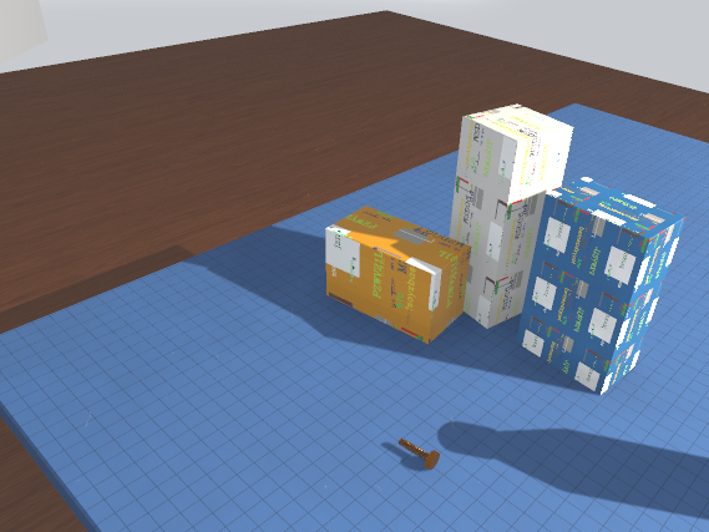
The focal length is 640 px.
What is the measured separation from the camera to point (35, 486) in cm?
159.2

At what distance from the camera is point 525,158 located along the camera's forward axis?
1.765ft

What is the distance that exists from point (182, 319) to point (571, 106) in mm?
897

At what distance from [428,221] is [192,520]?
48.4cm

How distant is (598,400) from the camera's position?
54.5 centimetres

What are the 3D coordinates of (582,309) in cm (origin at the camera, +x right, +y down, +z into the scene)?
(19.6, 3.7, 53.4)

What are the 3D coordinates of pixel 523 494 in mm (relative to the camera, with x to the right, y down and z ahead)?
(126, 170, 463)

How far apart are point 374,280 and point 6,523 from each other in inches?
52.47

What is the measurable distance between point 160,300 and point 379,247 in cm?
23.5

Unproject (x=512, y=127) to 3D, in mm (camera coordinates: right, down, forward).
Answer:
(137, -120, 549)

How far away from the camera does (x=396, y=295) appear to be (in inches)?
23.91

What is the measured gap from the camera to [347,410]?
53.5 centimetres

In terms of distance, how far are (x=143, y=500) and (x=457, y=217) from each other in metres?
0.36

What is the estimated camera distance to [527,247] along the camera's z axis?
23.70 inches

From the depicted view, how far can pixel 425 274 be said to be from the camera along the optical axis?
22.52 inches

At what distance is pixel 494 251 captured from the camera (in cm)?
58.6

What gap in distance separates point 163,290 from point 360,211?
22.1cm

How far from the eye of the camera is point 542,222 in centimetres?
53.7
